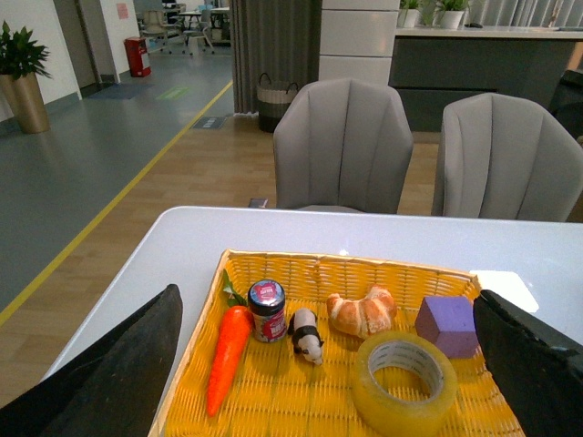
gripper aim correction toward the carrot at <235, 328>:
8.0 cm to the left, 28.1 cm down.
